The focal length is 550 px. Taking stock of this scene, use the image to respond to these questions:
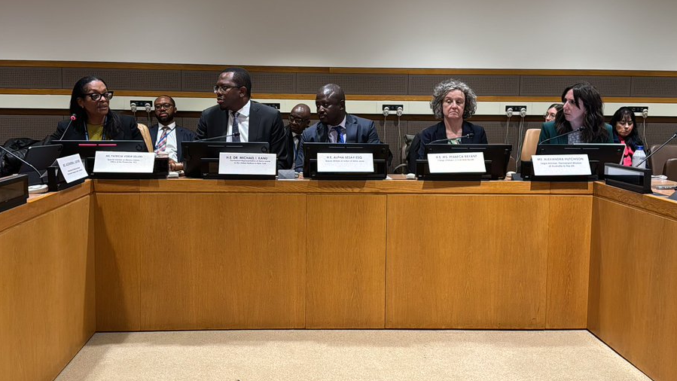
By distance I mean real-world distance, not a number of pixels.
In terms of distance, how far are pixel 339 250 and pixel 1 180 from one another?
65.1 inches

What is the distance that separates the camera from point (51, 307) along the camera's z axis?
7.94 ft

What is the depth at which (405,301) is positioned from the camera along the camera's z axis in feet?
10.1

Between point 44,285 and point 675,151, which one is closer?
point 44,285

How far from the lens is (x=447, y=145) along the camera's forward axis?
3.05 m

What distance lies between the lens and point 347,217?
9.88 feet

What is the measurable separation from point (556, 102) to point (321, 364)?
4.58 metres

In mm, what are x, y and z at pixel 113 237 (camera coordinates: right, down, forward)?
(-1222, 254, 2962)

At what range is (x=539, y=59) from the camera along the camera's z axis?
596 cm

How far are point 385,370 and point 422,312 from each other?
0.55 metres

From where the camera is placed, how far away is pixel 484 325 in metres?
3.12

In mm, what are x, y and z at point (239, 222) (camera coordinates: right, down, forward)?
(-541, 173, 2977)

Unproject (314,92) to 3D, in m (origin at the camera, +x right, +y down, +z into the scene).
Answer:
(-0.26, -1.07, 5.90)

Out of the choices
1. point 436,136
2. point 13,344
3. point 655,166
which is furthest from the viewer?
point 655,166

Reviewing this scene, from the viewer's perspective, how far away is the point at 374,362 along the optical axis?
107 inches

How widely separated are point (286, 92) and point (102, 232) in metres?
3.27

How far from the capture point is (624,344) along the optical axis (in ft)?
9.08

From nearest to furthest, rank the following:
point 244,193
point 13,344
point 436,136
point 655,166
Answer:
point 13,344 → point 244,193 → point 436,136 → point 655,166

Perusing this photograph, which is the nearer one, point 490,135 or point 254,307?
point 254,307

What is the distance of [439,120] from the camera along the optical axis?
6010 mm

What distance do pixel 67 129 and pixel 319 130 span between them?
5.48 feet

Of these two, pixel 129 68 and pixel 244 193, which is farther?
pixel 129 68

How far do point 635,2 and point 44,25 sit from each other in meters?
6.29
